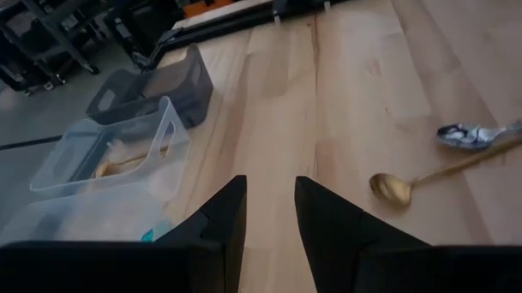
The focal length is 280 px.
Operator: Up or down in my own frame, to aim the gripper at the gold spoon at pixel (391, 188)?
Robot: down
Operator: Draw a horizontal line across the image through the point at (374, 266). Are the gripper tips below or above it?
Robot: above
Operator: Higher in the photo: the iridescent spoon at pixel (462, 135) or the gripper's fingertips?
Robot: the iridescent spoon at pixel (462, 135)
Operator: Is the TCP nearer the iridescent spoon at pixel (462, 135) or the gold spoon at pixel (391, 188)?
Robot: gold spoon
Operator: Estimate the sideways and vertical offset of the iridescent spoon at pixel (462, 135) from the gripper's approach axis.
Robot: right 20.1 cm, down 3.1 cm
